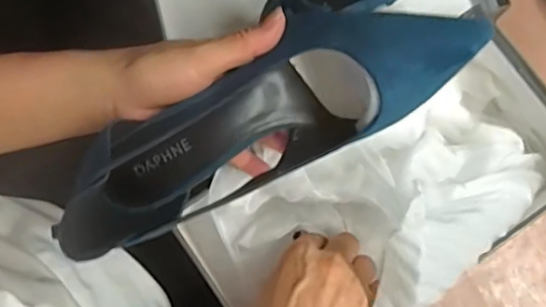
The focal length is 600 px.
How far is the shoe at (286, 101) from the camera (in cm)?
36.0
